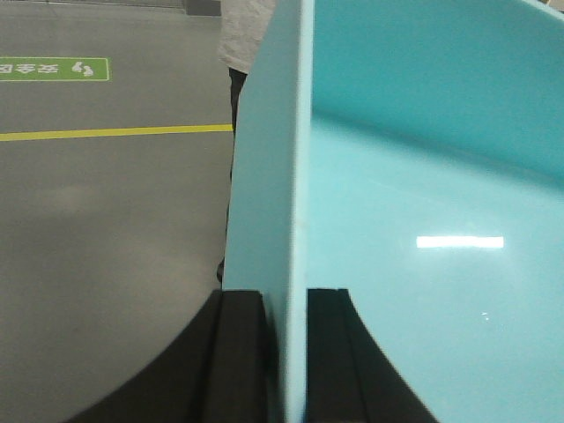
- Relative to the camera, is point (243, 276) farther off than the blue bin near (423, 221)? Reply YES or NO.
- NO
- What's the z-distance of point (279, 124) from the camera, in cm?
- That's 12.4 cm.
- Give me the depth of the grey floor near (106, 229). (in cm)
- The camera is 147.9 cm from the grey floor near (106, 229).
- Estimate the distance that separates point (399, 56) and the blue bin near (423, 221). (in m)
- Estimated: 0.088 m.
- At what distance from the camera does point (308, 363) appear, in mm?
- Estimated at 86 mm.
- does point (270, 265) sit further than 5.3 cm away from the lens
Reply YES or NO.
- YES
